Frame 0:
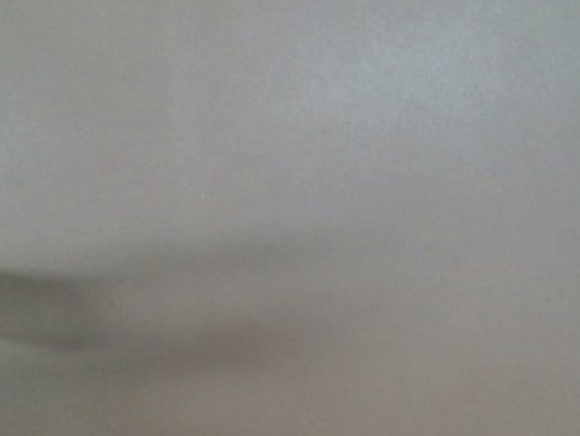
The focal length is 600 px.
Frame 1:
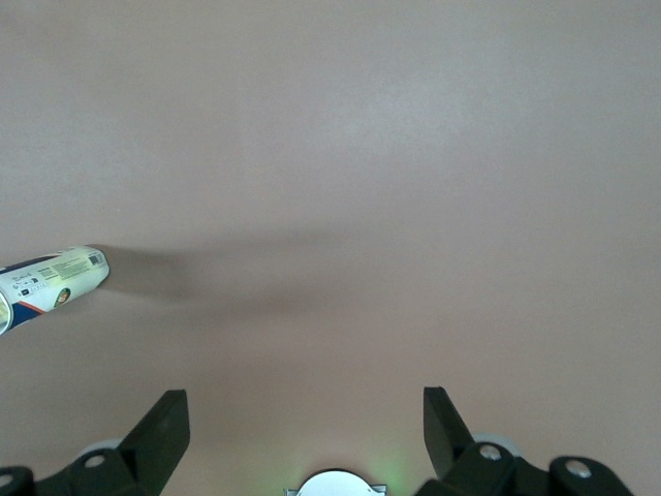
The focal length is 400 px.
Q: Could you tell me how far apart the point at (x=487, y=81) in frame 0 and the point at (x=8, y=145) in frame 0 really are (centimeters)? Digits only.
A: 49.5
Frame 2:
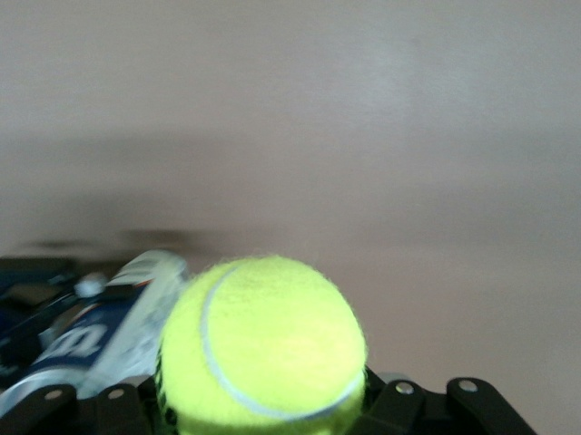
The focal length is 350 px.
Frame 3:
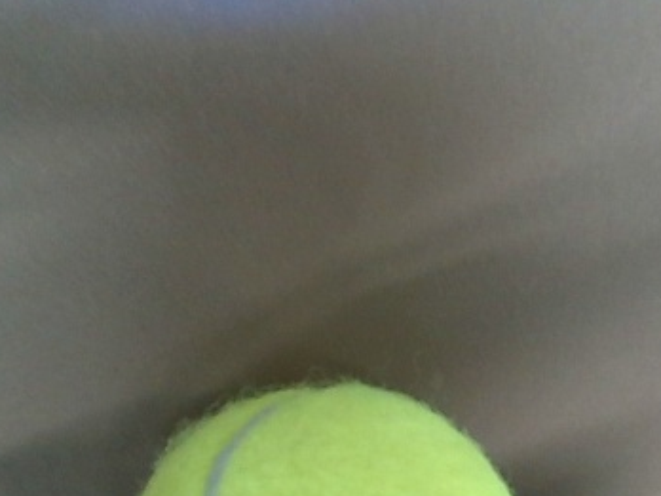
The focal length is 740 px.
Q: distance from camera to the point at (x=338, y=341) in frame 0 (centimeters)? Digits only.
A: 64.4
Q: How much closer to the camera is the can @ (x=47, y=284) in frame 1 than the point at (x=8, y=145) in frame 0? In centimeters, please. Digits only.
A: 12.7
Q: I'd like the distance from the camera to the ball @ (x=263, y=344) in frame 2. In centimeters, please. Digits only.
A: 10.1
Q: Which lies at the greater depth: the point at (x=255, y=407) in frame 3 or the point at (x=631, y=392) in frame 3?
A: point at (x=631, y=392) in frame 3
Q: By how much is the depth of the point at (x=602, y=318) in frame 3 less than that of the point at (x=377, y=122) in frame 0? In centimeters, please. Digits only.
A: 46.9
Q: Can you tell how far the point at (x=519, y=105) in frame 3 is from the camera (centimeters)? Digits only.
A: 13.1
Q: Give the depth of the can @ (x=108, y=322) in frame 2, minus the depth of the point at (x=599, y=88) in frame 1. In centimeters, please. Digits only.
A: -32.2
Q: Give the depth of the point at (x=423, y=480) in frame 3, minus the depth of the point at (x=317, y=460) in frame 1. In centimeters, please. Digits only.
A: -60.2
